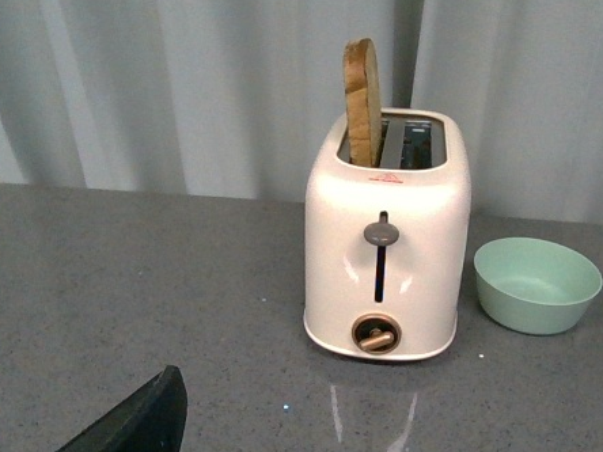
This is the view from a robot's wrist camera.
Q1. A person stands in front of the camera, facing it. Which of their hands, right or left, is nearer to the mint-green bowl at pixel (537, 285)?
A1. left

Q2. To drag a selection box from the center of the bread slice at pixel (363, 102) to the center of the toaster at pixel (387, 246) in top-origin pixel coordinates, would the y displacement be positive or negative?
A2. positive

